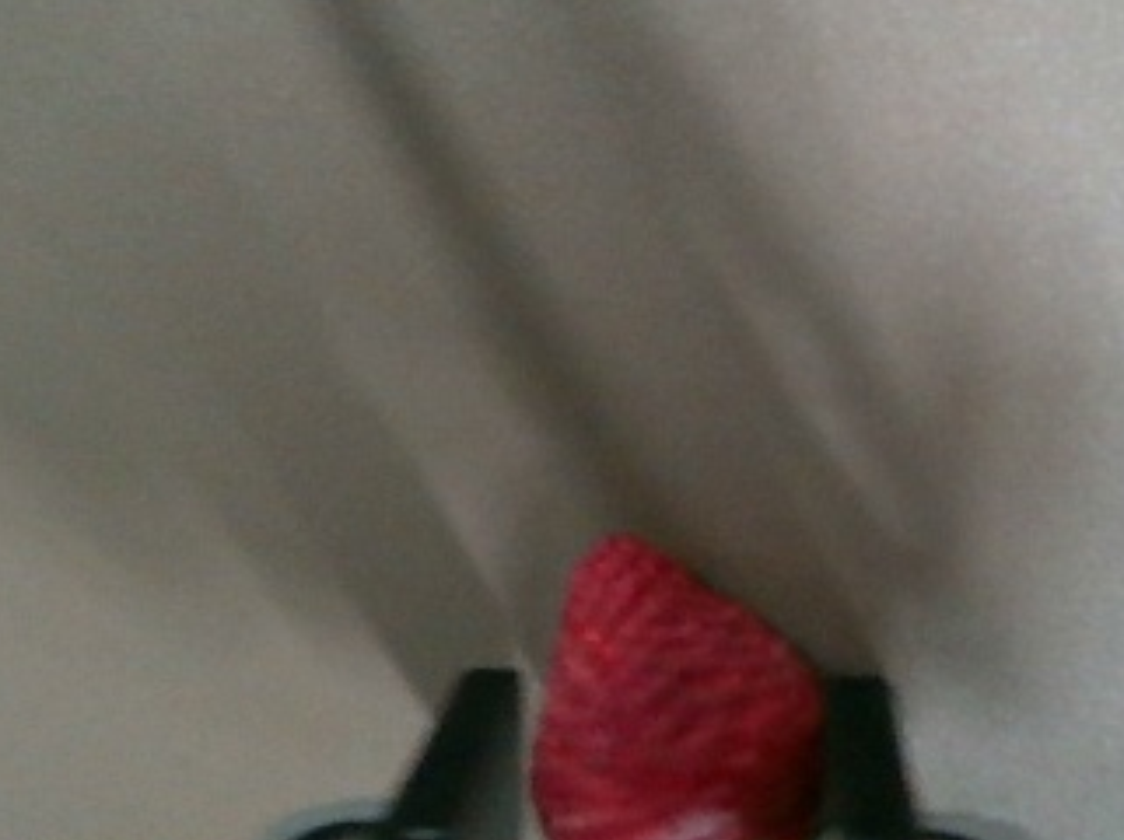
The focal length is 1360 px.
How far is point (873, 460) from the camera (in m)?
0.15
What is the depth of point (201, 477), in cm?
15.7
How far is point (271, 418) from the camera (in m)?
0.15
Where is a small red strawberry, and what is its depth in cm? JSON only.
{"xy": [667, 680], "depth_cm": 13.6}
